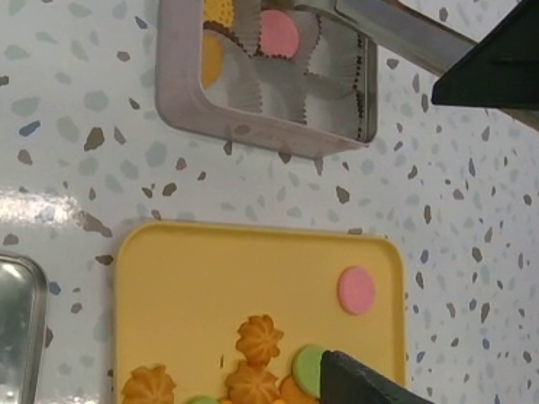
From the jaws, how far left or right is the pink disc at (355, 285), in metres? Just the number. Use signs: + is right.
0.166

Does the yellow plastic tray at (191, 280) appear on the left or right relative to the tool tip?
right

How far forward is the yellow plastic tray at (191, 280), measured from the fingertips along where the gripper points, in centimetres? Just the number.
20.1

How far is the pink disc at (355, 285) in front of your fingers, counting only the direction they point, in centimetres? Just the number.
25.3

